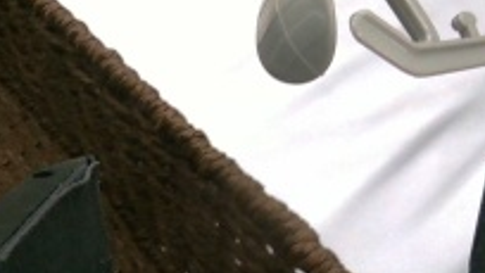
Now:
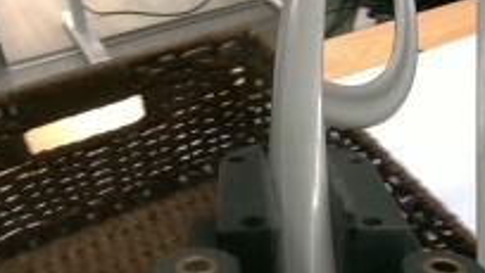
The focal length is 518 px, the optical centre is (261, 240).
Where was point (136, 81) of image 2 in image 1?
out of view
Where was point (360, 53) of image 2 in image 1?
out of view
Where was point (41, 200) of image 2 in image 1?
out of view
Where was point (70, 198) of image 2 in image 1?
out of view
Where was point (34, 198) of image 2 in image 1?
out of view
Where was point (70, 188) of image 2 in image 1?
out of view
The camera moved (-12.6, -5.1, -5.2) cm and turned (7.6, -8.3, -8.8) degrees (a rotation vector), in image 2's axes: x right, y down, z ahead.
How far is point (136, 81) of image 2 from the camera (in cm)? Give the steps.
In image 1: out of view, so can't triangulate
Depth by eye ≈ 35.2 cm
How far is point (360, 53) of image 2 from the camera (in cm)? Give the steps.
In image 1: out of view, so can't triangulate
Depth by eye ≈ 61.7 cm
